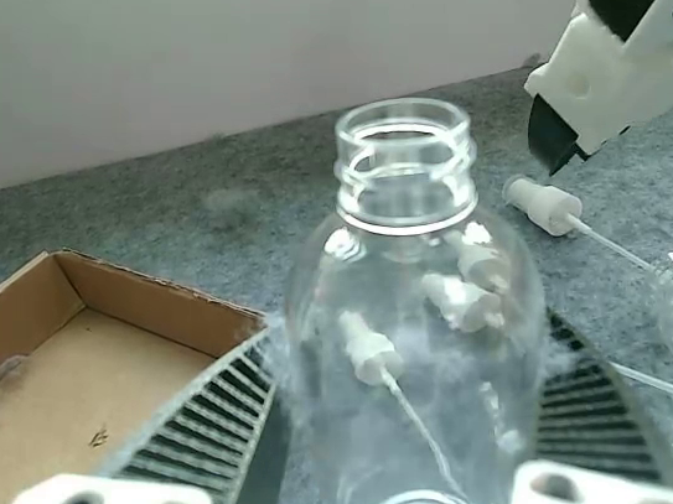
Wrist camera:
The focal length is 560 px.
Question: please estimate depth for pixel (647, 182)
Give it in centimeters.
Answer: 32.2 centimeters.

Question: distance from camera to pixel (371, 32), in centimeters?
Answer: 42.3 centimeters.

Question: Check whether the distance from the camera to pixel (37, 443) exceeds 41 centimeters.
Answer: No.

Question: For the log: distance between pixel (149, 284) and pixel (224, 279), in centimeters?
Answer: 6.0 centimeters.

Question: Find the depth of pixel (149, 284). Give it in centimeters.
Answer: 26.4 centimeters.

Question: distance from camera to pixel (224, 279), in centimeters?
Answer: 31.9 centimeters.

